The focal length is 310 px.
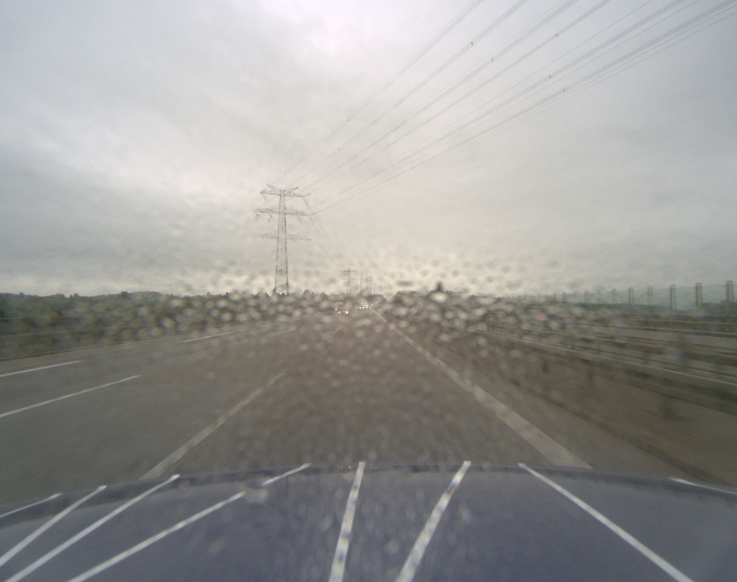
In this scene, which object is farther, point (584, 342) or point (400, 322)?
point (400, 322)

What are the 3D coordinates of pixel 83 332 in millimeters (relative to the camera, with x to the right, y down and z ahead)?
(-14307, 2087, 15172)

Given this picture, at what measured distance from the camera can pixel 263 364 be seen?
381 inches

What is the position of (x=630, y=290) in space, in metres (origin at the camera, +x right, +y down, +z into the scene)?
(25.08, 0.00, 30.33)

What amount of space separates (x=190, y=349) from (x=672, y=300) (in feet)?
117

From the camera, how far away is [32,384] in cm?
741

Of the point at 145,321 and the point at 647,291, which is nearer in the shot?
the point at 145,321

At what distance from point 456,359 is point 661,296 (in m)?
28.9

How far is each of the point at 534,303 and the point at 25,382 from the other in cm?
5222

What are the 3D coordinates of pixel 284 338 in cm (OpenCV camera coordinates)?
(-471, 270, 1719)

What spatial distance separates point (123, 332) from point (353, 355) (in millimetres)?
15447

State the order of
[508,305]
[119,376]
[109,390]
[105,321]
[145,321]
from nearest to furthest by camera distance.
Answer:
[109,390], [119,376], [105,321], [145,321], [508,305]

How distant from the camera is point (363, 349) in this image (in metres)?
11.7

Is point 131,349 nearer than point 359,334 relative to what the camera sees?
Yes

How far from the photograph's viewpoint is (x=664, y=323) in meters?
25.4

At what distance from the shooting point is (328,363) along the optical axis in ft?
30.8

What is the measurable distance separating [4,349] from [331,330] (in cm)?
1556

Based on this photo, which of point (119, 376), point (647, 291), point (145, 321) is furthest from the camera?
point (647, 291)

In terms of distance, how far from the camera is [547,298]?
4433 centimetres

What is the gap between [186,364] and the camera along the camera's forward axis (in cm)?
997

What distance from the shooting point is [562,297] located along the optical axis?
4108 centimetres

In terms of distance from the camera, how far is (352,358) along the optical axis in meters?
9.78

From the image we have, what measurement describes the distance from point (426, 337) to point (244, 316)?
94.6ft
